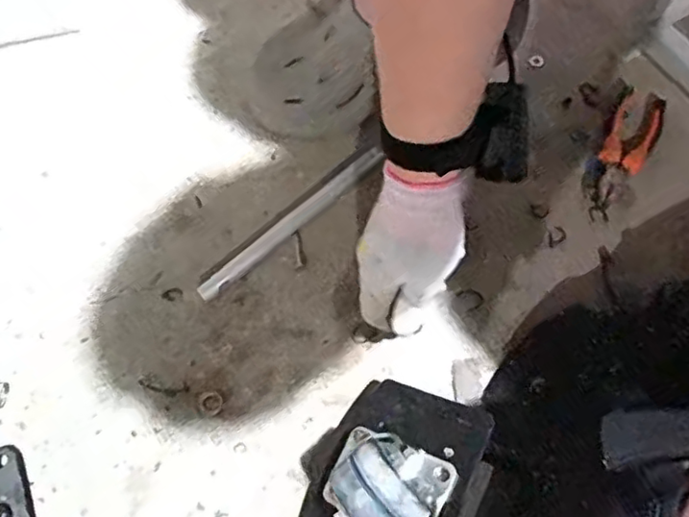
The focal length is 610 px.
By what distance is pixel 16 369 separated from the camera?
575mm

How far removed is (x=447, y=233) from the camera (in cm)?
44.4

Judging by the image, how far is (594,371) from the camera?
540 millimetres

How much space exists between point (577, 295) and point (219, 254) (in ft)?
1.153

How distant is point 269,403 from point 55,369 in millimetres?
210

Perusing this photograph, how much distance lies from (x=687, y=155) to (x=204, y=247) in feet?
1.654

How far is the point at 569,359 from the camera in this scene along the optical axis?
557mm

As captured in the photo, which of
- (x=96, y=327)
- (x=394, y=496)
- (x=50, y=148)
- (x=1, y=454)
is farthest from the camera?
(x=50, y=148)

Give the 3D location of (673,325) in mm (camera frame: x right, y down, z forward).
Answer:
(282, 57, 543)

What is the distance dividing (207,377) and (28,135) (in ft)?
1.176

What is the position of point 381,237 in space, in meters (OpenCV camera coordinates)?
(0.027, -0.015, 0.460)

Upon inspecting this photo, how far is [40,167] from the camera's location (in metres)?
0.664

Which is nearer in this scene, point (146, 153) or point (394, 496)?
point (394, 496)

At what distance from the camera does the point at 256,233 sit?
63.1cm

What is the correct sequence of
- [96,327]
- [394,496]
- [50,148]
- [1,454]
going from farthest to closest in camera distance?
[50,148] > [96,327] > [1,454] > [394,496]

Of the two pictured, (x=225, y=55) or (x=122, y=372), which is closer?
(x=122, y=372)

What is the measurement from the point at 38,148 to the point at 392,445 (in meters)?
0.511

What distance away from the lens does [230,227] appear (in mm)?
627

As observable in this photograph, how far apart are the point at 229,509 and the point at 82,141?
0.437m

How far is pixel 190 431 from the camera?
55.2cm

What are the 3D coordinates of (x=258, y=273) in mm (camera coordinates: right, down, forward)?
(-86, 15, 614)

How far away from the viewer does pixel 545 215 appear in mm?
634

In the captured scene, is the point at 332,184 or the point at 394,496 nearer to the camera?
the point at 394,496
